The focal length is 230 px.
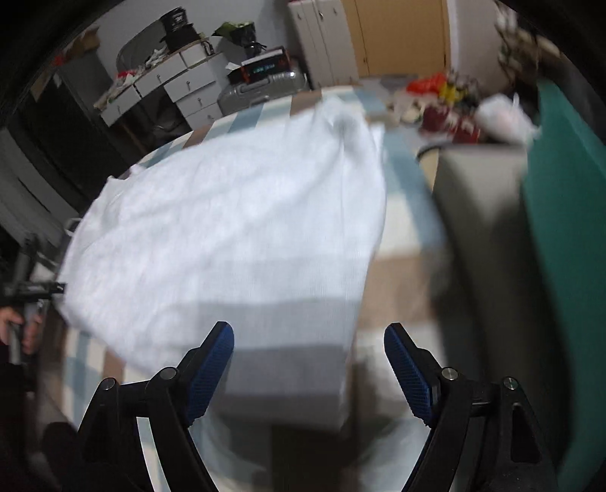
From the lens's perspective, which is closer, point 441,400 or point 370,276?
point 441,400

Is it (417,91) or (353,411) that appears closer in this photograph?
(353,411)

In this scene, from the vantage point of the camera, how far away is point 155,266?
0.679 ft

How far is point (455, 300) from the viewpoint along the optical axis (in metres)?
0.157

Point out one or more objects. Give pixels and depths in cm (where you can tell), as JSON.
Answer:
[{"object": "sweatshirt", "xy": [235, 235], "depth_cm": 20.7}, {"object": "teal garment", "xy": [561, 265]}, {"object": "grey block", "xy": [481, 227]}, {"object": "suitcase", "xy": [261, 87], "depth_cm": 92.7}]

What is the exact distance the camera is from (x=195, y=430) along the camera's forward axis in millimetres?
148

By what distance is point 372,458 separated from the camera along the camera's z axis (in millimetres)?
116

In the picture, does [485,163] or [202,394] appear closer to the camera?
[202,394]

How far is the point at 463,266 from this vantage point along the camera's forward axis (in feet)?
0.537

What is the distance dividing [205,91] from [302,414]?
5.307 ft

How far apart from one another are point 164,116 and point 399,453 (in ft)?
6.548

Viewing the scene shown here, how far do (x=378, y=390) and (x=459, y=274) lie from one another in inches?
4.35

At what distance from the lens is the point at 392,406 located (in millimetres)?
134

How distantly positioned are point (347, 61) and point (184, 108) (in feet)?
3.471

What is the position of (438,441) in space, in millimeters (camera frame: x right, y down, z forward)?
(34, 48, 42)

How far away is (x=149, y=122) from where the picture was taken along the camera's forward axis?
1312mm

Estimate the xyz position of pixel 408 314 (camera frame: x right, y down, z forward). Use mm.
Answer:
(72, 39, 161)

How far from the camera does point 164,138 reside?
1.313 meters
